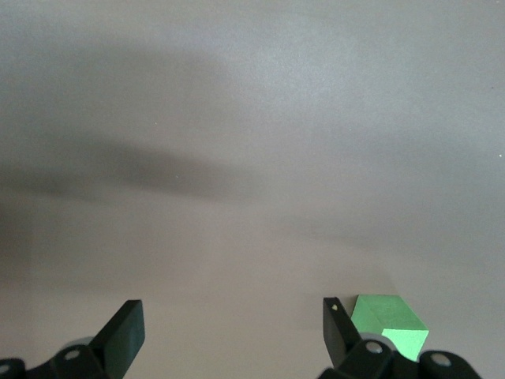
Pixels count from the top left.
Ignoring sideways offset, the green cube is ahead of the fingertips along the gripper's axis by 19cm.
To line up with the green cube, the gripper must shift right.
